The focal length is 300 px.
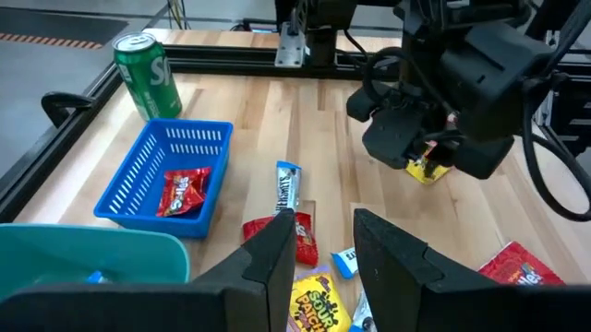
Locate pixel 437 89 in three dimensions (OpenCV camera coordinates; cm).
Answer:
(11.8, -6.7, 25.1)

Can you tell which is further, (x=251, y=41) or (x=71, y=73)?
(x=71, y=73)

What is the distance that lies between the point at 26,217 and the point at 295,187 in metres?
0.326

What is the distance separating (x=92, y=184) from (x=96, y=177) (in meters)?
0.013

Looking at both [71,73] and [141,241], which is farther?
[71,73]

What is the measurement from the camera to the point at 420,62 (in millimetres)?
257

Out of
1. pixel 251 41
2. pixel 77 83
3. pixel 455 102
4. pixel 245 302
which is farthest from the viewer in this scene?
pixel 77 83

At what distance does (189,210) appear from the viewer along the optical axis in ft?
1.131

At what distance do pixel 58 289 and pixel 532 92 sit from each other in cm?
25.6

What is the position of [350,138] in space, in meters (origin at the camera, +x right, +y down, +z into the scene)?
(0.080, -0.046, 0.456)

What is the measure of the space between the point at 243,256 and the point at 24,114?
2376mm

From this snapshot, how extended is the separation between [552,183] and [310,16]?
0.428m

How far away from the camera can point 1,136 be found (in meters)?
1.641

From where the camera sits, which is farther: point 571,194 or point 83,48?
point 83,48

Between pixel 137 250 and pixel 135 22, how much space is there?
9.748 ft

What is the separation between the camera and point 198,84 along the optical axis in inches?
21.39

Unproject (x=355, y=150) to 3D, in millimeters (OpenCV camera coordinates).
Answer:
(83, -27, 439)

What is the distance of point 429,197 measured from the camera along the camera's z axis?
385 mm

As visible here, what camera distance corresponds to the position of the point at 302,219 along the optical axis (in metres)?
0.345

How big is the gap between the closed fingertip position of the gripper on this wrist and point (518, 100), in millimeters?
182

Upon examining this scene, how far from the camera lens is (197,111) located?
0.494m

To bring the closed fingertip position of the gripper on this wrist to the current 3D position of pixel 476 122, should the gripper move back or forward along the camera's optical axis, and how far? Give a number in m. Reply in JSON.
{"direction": "forward", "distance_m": 0.107}

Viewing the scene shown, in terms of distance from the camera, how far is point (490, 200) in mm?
384

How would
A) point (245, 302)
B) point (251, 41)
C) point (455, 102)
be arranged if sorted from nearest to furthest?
point (245, 302)
point (455, 102)
point (251, 41)

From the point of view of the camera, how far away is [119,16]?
2.684 m

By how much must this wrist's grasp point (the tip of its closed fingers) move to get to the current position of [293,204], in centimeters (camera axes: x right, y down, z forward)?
(-1.6, 2.3, 24.9)

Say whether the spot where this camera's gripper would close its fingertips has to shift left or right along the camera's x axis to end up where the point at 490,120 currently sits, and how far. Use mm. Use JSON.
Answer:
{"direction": "right", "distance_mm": 128}
